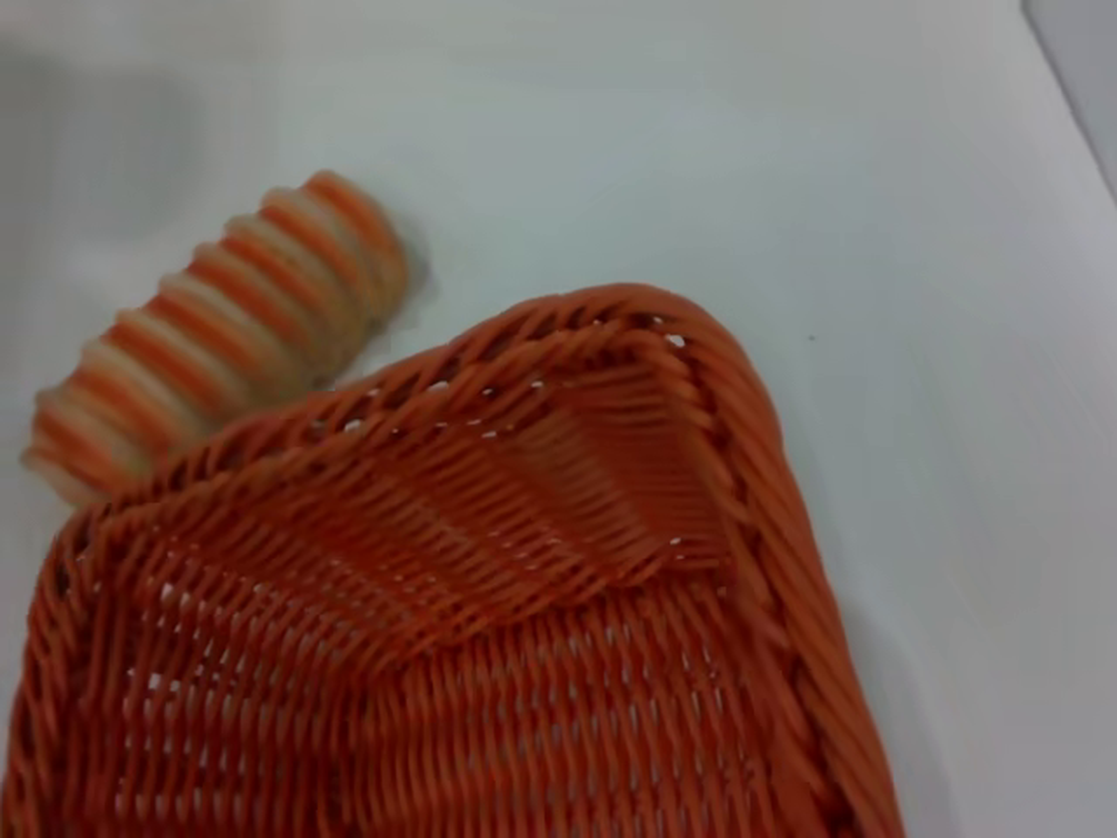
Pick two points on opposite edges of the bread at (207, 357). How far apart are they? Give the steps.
Real size ≈ 14.2 cm
Edge pixels: (49, 485), (386, 215)
Size in pixels = √((386 - 49)² + (485 - 215)²) = 432 px
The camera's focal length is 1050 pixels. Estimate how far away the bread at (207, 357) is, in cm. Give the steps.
Depth = focal length · real size / size in pixels = 1050 · 14.2 / 432 = 34.5 cm
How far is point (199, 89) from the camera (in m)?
0.459
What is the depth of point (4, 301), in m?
0.424
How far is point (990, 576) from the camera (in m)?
0.347
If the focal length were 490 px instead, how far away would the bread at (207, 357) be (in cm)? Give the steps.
Depth = focal length · real size / size in pixels = 490 · 14.2 / 432 = 16.1 cm
